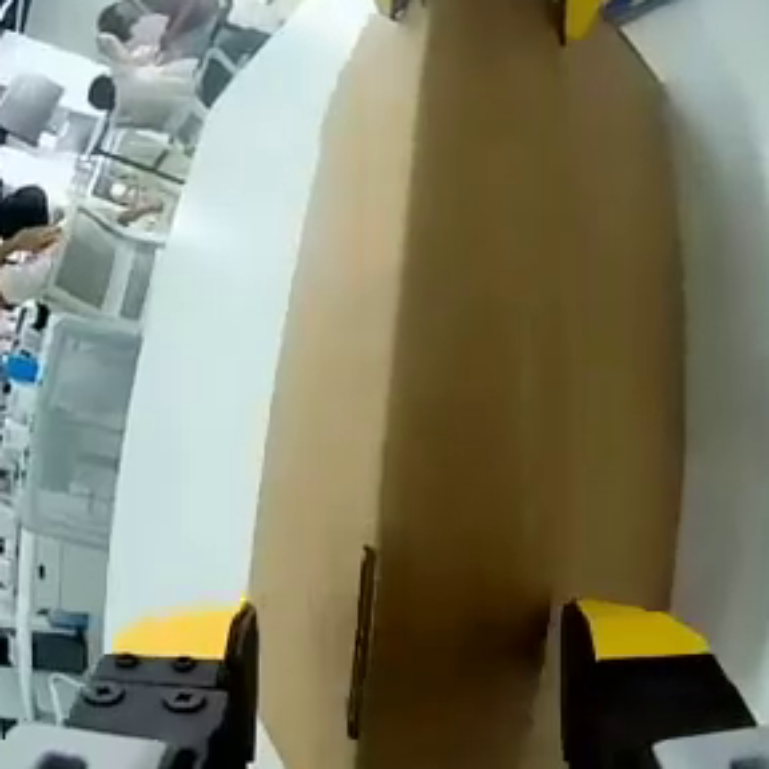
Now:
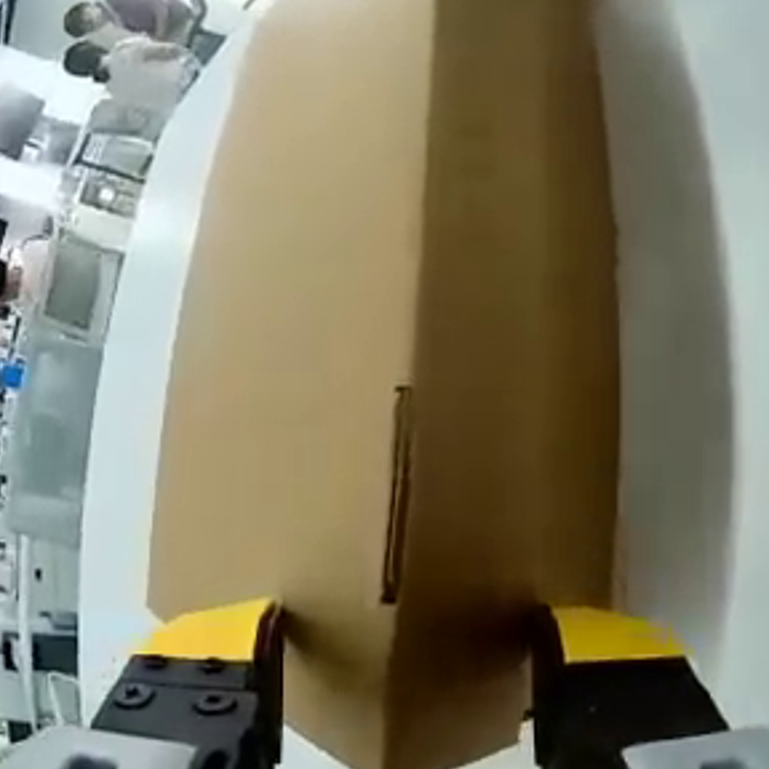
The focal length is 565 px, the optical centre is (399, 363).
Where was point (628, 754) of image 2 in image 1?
on the gripper
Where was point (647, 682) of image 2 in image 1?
on the gripper
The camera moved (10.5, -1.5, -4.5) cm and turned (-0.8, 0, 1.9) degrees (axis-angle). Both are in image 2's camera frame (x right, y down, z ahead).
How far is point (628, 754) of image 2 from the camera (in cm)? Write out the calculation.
Same point in image 1: it moves with the camera, so can't triangulate
Estimated depth ≈ 5.7 cm
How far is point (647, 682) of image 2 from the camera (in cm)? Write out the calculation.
Same point in image 1: it moves with the camera, so can't triangulate
Estimated depth ≈ 7.3 cm
